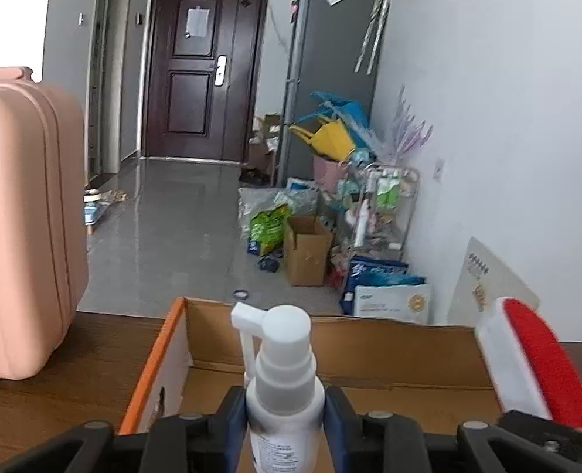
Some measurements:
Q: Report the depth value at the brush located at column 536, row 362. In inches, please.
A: The depth is 6.9 in.
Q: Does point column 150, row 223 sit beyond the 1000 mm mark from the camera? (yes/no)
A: Yes.
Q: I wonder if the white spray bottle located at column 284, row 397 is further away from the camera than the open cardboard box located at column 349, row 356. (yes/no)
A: No.
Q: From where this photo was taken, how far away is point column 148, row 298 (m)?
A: I'd estimate 1.966 m.
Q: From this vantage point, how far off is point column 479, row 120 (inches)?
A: The depth is 55.4 in.
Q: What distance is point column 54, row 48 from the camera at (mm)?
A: That's 2191 mm.
